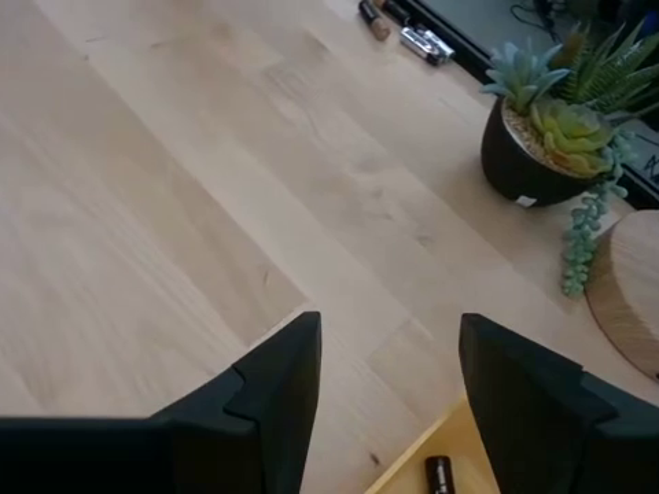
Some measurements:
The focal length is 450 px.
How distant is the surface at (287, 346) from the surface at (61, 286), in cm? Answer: approx. 21.9 centimeters
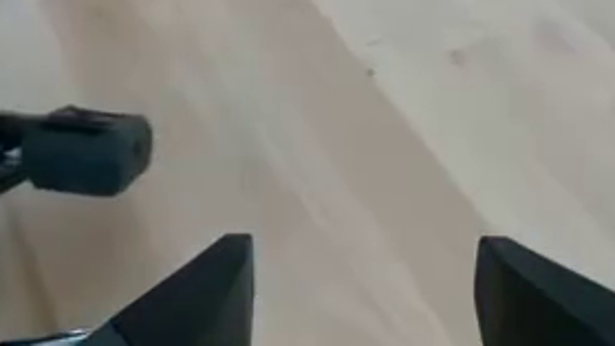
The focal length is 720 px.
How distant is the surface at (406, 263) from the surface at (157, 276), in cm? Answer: approx. 10.7 centimeters
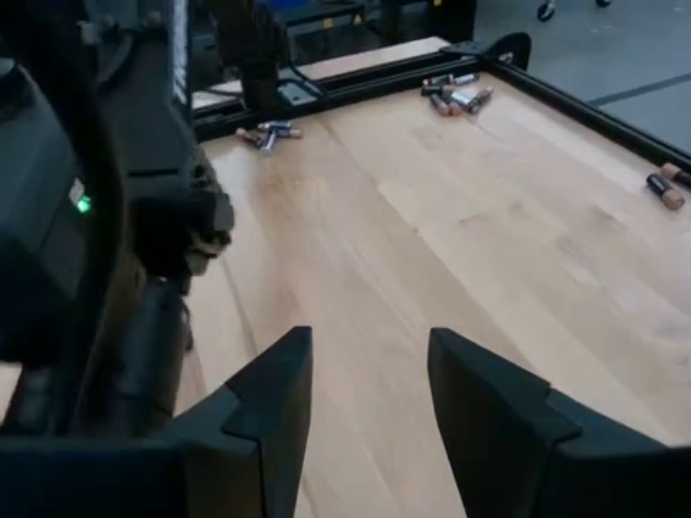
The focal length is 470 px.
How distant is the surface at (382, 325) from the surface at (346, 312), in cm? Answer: approx. 3.4 centimeters
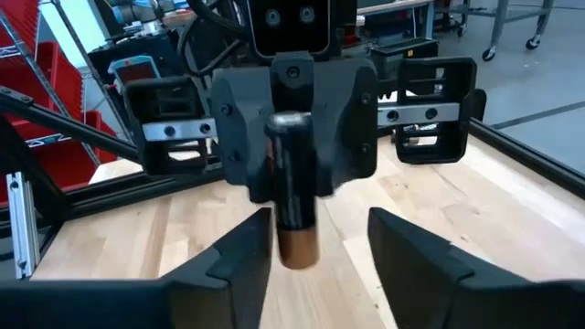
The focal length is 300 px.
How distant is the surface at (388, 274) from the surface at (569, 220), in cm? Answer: approx. 39.5 centimeters
